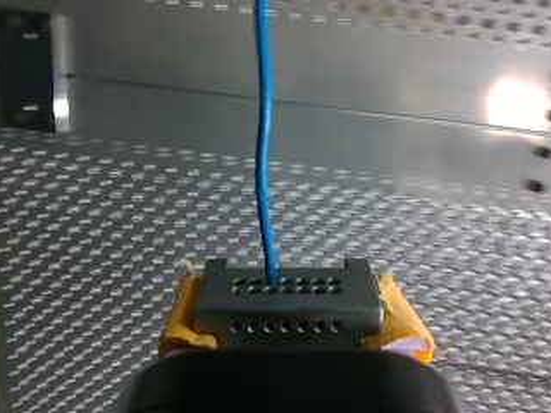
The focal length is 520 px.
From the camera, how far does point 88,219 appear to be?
0.488 m

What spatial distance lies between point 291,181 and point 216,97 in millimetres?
98

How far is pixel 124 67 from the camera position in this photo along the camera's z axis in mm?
446

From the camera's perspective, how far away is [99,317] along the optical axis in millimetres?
518

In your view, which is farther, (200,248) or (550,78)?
(200,248)

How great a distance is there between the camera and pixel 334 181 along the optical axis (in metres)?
0.461

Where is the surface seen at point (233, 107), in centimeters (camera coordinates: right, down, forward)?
(-3.6, -8.5, 44.9)

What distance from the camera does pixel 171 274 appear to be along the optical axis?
0.498 metres

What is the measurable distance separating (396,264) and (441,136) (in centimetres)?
12.2

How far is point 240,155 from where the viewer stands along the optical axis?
1.512 ft

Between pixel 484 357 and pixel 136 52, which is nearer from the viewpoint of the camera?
pixel 136 52

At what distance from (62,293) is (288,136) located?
0.272 m

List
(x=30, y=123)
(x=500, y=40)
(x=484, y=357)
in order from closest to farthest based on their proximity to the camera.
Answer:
(x=500, y=40), (x=30, y=123), (x=484, y=357)

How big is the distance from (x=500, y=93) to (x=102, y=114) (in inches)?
13.31

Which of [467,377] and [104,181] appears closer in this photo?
[104,181]

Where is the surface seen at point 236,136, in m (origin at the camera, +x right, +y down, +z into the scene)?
(-0.034, -0.061, 0.456)

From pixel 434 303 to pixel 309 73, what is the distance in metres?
0.243

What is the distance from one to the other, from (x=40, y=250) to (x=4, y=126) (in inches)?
4.70

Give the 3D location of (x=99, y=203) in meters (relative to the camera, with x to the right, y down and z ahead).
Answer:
(-0.164, -0.002, 0.483)

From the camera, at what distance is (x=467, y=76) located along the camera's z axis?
429 mm

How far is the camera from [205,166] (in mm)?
466

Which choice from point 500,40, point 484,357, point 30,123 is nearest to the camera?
point 500,40

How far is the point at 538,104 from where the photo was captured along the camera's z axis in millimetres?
431
